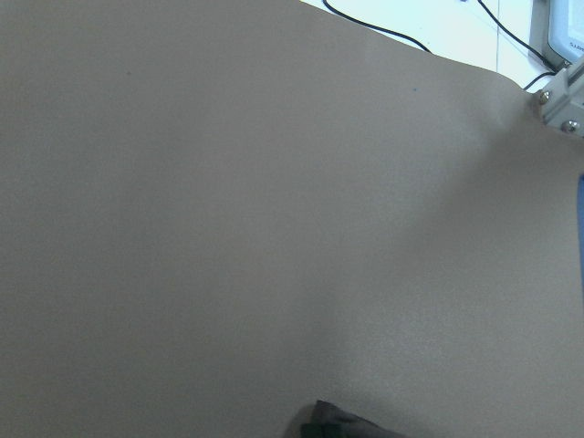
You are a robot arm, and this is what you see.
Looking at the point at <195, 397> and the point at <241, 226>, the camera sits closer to the point at <195, 397>.
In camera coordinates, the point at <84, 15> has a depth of 24.0 centimetres.
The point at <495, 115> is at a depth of 28.2 centimetres.
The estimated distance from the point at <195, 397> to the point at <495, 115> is 25.0 centimetres.
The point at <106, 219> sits 18.8 centimetres from the camera.
